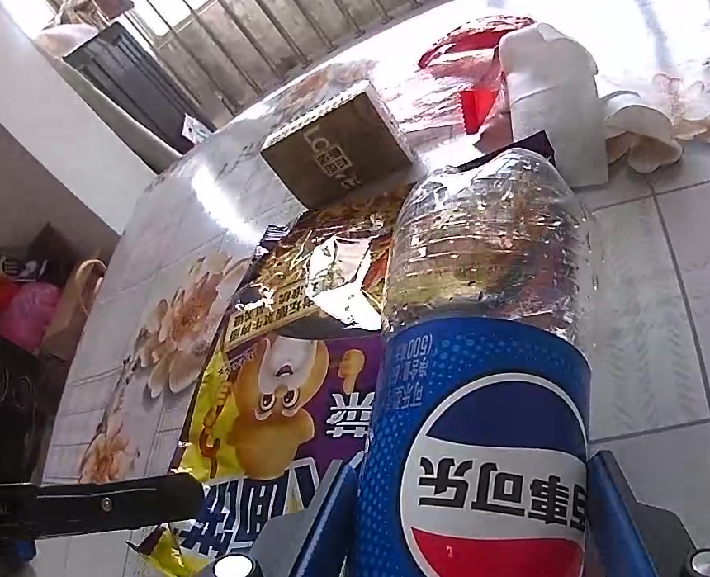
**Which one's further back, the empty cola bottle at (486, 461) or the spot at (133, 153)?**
spot at (133, 153)

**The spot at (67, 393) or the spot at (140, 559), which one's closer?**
spot at (140, 559)

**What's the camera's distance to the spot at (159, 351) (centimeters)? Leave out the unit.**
35.0

